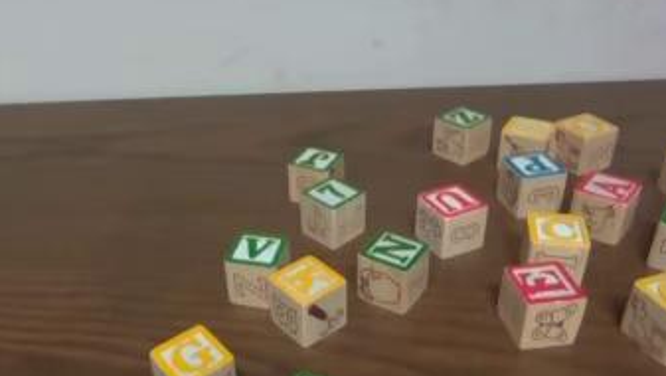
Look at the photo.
What depth would a depth sensor at the camera report for the point at (323, 105)?
A. 119cm
B. 59cm
B
Estimate how far from the lens the point at (16, 40) is.
A. 35cm
B. 59cm
B
am i right that the point at (46, 86) is further from camera than the point at (315, 244)
A. No
B. Yes
B
Does the point at (52, 200) sit beyond the 90cm mark from the camera?
A. Yes
B. No
B
how far is the point at (323, 105) from the point at (52, 200) in real life
A. 25cm
B. 16cm
A
quick check: the point at (659, 139) or the point at (390, 351) closer to cam?
A. the point at (659, 139)
B. the point at (390, 351)
B
Distance between the point at (659, 139) and the point at (390, 351) please
A. 113cm
B. 16cm
C. 59cm
D. 31cm
D
